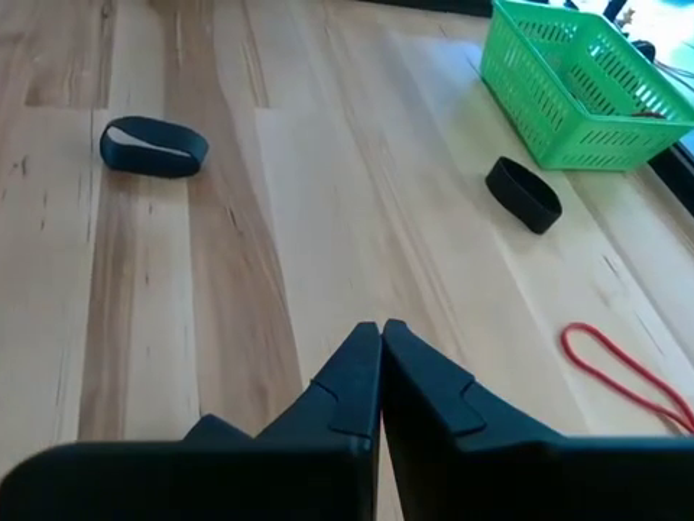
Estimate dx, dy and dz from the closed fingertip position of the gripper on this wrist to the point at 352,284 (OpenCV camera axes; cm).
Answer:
(-0.6, -0.6, 13.4)

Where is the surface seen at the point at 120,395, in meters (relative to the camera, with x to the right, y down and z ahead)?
(-0.090, 0.054, 0.184)

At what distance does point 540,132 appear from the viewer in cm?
33.8

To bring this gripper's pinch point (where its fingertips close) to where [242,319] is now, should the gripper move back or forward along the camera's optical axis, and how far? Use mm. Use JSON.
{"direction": "forward", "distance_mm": 107}

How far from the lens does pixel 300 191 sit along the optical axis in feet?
0.90

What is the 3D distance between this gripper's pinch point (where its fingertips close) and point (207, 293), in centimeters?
13.4

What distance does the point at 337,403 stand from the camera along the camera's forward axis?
0.218 ft

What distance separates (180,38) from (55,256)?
20.5 centimetres

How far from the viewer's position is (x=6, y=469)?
160 millimetres

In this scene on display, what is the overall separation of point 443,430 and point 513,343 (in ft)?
0.66

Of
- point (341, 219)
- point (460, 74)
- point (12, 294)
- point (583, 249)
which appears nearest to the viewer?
point (12, 294)

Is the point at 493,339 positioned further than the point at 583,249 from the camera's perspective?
No

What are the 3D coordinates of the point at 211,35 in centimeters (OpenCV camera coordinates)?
(-10.2, -17.0, 35.1)

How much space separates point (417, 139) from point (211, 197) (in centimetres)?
15.4

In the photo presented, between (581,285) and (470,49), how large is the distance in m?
0.26

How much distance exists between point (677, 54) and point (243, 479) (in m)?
3.79

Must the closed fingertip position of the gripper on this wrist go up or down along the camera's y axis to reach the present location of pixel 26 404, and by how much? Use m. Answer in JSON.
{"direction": "down", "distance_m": 0.036}

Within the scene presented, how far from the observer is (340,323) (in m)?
0.23

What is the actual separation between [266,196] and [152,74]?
127mm

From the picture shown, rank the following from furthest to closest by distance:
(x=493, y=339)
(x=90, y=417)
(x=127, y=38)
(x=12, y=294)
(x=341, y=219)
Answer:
(x=127, y=38)
(x=341, y=219)
(x=493, y=339)
(x=12, y=294)
(x=90, y=417)

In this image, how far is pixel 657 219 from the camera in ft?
1.12

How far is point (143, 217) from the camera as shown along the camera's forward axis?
0.24 meters

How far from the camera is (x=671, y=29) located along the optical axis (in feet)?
10.47

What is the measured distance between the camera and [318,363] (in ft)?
0.70

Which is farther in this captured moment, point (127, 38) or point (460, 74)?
point (460, 74)

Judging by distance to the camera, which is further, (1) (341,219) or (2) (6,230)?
(1) (341,219)

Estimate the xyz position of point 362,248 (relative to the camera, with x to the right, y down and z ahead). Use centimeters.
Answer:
(0.8, -0.7, 26.0)
